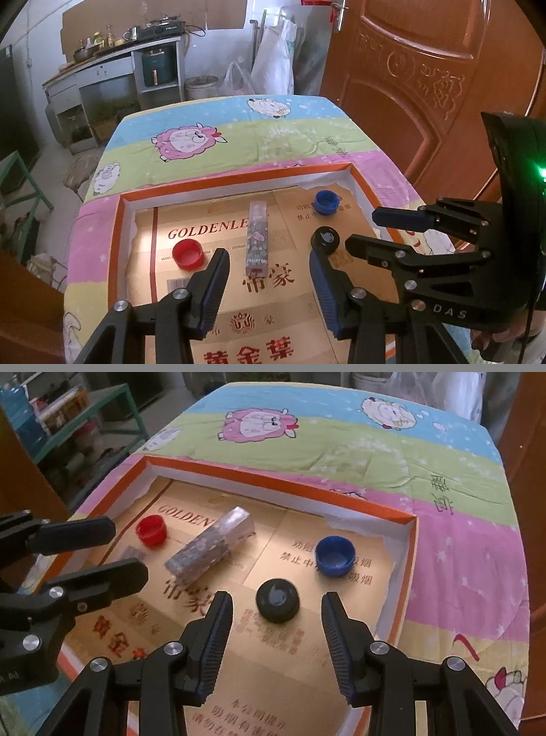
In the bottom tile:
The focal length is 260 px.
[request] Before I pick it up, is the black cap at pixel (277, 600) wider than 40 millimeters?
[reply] no
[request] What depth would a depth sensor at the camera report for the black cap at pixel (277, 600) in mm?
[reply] 167 millimeters
